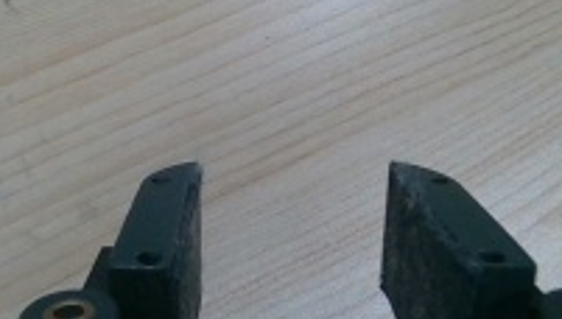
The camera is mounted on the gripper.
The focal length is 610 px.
The z-distance from the camera to the point at 420,211 is 9.1 cm.
The range from the camera to the point at 448,289 is 8.2 cm.
The vector from the point at 384,29 to the point at 356,303 has a length of 9.6 cm.
Depth comparison of the point at 356,303 and the point at 541,99: the farther is the point at 541,99.
Straight-line distance, the point at 448,289 to the point at 306,256: 7.5 cm.
Of the point at 236,9 and the point at 306,256, the one with the larger depth is the point at 236,9.
